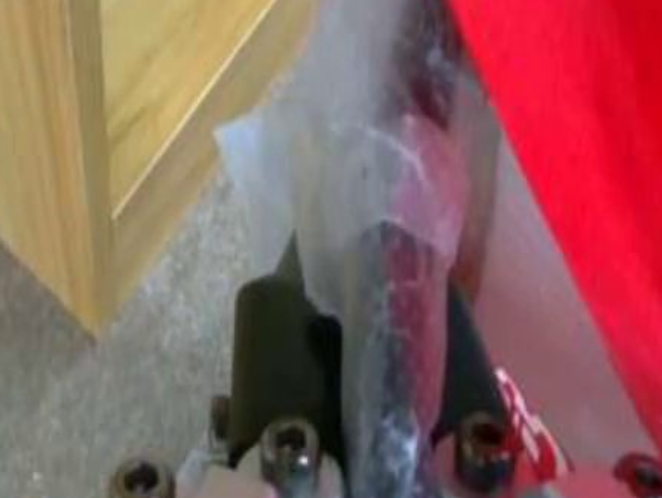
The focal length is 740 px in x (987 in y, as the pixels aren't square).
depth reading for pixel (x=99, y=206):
32.6 cm
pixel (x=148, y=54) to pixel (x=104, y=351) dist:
12.9 cm
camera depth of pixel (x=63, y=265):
37.9 cm
